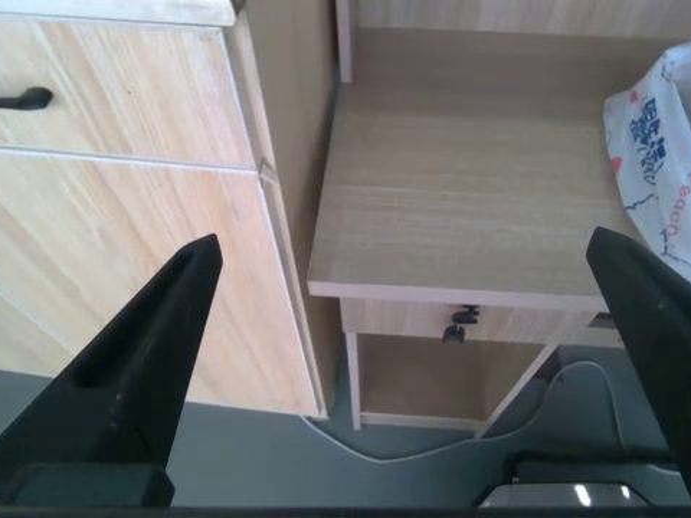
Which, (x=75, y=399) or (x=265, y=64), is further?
(x=265, y=64)

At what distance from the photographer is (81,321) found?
0.756 metres

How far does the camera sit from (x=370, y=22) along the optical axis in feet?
2.431

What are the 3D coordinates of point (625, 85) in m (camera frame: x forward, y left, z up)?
(0.665, -0.391, 0.242)

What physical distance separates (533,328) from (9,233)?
0.623 m

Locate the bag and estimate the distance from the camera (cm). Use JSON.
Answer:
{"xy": [683, 158], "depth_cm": 45.3}

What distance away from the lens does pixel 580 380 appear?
114.0 centimetres

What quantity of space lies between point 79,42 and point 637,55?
736 mm

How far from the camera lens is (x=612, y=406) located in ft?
3.618

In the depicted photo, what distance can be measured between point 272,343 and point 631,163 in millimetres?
523

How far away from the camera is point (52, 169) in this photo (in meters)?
0.457

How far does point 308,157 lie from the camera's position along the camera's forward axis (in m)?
0.558

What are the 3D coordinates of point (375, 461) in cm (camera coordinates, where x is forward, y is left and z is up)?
(104.9, -6.4, -44.7)

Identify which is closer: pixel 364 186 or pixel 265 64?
pixel 265 64

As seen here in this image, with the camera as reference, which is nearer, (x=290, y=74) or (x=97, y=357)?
(x=97, y=357)

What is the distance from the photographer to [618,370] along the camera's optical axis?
3.789 feet

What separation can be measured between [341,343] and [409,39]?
66.0 centimetres

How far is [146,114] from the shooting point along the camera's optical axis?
1.267 ft
